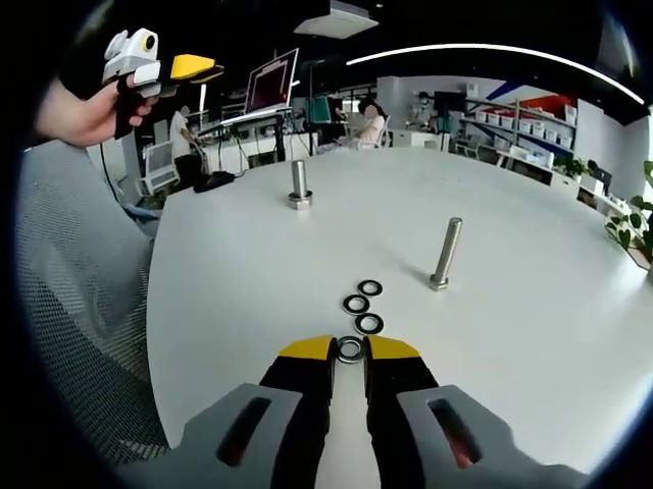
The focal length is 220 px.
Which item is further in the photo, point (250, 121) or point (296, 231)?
point (250, 121)

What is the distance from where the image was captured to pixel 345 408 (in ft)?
0.269

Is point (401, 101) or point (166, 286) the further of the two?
point (401, 101)

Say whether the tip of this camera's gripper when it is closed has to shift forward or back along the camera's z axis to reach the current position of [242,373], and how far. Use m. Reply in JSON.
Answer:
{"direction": "back", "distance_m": 0.032}

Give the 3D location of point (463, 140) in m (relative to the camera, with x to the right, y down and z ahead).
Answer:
(2.684, -2.239, 3.854)

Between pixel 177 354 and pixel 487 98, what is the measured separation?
228.13 inches

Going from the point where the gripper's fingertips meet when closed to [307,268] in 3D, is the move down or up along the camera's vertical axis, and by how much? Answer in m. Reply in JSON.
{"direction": "up", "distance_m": 0.032}

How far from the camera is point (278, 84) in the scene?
594mm

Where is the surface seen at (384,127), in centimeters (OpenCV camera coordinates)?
(44.3, -120.3, 203.9)

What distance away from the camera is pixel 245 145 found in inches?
69.06

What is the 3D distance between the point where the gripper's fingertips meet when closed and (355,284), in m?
0.040

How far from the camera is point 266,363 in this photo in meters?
0.103

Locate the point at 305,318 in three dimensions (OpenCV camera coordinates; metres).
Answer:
(-0.024, 0.051, 0.133)

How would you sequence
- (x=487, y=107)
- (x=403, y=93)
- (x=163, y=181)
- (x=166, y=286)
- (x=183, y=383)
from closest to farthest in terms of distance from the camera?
(x=183, y=383) < (x=166, y=286) < (x=163, y=181) < (x=487, y=107) < (x=403, y=93)

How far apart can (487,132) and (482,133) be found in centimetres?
13.6

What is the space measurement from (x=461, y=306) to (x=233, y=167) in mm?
2031

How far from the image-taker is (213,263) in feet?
0.601

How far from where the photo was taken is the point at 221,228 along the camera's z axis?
0.811 feet

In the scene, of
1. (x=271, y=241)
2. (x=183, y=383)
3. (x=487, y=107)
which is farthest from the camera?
(x=487, y=107)

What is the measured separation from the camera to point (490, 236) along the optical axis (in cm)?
22.0

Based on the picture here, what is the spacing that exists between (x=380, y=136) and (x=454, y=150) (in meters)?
2.787

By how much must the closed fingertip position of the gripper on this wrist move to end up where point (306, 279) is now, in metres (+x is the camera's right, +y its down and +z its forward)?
(-0.040, -0.025, 0.040)

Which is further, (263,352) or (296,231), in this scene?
(296,231)

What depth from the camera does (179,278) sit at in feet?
0.530

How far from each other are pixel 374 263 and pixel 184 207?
0.374m

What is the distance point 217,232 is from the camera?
0.238 meters

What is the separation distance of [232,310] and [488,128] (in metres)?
5.348
